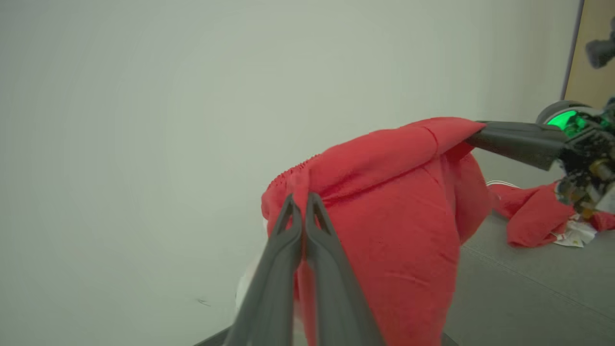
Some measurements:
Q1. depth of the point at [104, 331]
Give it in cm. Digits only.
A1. 48

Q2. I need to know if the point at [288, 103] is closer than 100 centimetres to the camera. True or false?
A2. True.

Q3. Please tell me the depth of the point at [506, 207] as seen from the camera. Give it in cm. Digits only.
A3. 42

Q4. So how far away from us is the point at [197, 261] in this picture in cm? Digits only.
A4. 54

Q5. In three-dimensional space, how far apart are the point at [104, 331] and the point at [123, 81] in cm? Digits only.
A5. 53

